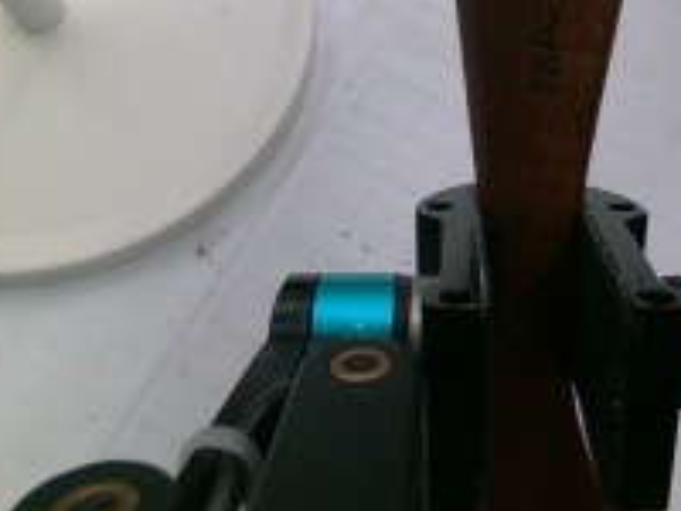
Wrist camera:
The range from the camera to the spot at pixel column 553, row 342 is 10.0 centimetres.
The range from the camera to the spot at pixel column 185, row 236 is 27.9 centimetres.
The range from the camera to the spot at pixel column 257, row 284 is 27.3 centimetres.
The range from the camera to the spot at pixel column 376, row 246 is 27.6 centimetres.
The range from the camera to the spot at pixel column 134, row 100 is 28.4 centimetres.
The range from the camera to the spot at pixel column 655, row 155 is 28.4 centimetres.
